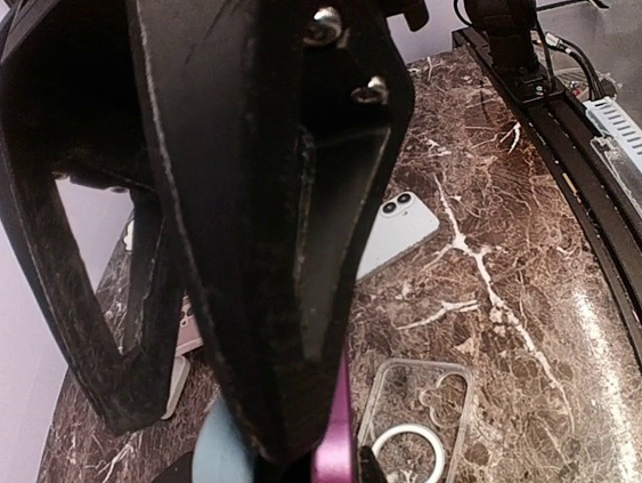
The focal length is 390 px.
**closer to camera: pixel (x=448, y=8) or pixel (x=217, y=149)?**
pixel (x=217, y=149)

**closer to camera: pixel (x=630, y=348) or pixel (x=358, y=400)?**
pixel (x=630, y=348)

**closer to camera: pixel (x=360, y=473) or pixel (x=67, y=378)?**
pixel (x=360, y=473)

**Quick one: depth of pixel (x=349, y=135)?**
80 millimeters

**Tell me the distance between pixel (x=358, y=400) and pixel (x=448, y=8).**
668 millimeters

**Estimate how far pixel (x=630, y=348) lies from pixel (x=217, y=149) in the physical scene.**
300 millimeters

